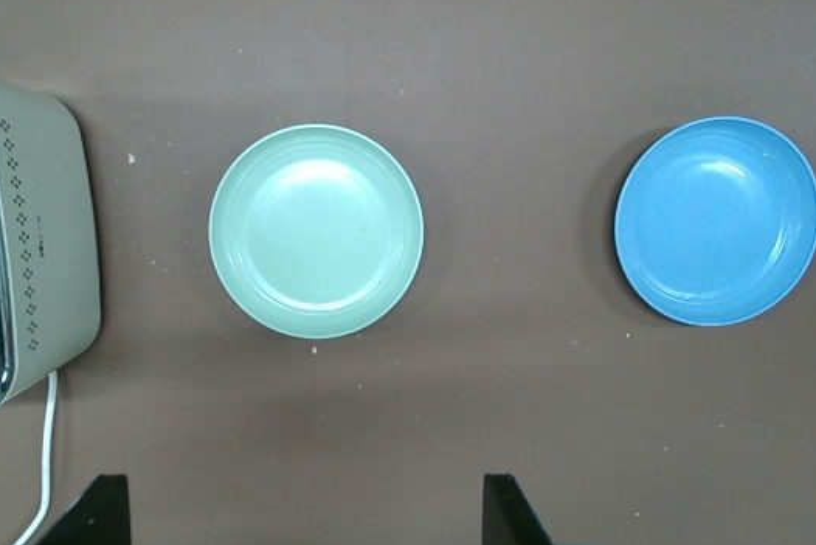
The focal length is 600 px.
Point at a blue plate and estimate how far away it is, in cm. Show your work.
Location: (719, 207)
Edge pixels: (718, 117), (718, 325)
Size in the image = 325 − 117 = 208 px
Physical size ≈ 19.6 cm
Depth = focal length × physical size / size in the image = 600 × 19.6 / 208 = 56.5 cm
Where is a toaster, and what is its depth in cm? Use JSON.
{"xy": [2, 145], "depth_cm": 41.2}
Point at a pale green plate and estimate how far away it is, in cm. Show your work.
Location: (315, 213)
Edge pixels: (316, 124), (316, 337)
Size in the image = 337 − 124 = 213 px
Physical size ≈ 19.8 cm
Depth = focal length × physical size / size in the image = 600 × 19.8 / 213 = 55.8 cm
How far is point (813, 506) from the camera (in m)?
0.621
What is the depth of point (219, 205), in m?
0.552
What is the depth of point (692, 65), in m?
0.563
